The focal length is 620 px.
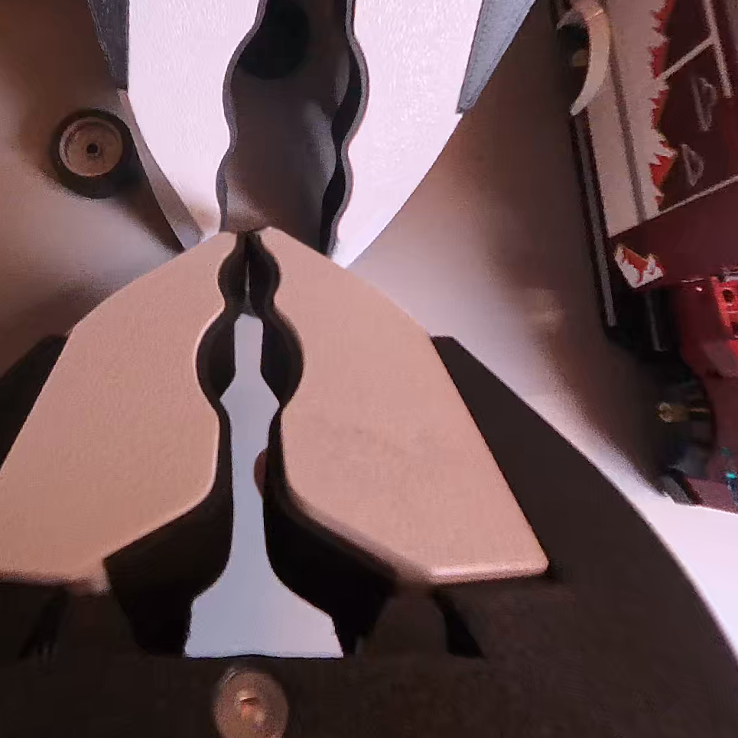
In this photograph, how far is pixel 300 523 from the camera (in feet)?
0.24

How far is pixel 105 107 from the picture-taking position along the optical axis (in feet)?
0.54

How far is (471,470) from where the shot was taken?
3.18 inches

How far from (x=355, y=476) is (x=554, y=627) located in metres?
0.02

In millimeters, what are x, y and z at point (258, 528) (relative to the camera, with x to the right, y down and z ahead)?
(-31, 41, 170)

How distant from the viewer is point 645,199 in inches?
6.66

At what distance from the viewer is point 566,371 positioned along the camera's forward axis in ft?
0.63

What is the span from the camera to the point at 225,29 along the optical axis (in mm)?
115

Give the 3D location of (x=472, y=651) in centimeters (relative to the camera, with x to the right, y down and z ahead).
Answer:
(0.8, 2.6, 6.5)

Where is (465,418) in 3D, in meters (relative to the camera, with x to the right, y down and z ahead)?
(0.011, 0.006, 0.087)

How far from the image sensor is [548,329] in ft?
0.63

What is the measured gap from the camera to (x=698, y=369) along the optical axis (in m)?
0.17

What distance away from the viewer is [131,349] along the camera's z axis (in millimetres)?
88
